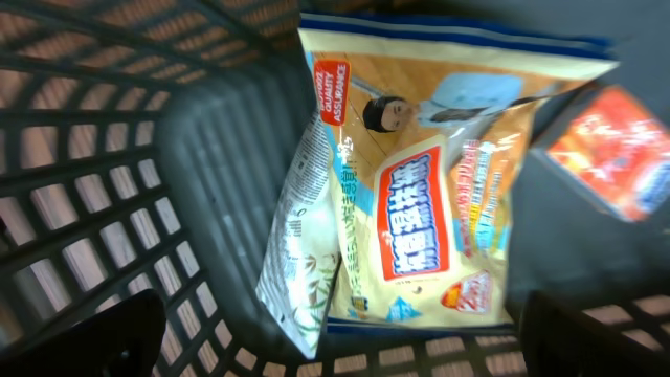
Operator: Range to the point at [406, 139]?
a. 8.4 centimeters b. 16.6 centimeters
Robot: b. 16.6 centimeters
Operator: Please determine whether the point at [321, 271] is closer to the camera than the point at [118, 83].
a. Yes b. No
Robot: b. No
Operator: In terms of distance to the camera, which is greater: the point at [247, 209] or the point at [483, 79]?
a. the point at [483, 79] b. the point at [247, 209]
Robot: b. the point at [247, 209]
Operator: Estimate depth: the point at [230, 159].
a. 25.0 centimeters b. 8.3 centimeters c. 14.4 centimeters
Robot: a. 25.0 centimeters
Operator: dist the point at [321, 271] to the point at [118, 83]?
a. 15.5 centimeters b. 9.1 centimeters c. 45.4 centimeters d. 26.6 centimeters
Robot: a. 15.5 centimeters
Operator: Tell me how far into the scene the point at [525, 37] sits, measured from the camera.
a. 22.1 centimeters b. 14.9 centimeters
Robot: b. 14.9 centimeters
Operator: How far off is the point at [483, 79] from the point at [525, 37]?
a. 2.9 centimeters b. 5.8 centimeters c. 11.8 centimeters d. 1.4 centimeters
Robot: a. 2.9 centimeters
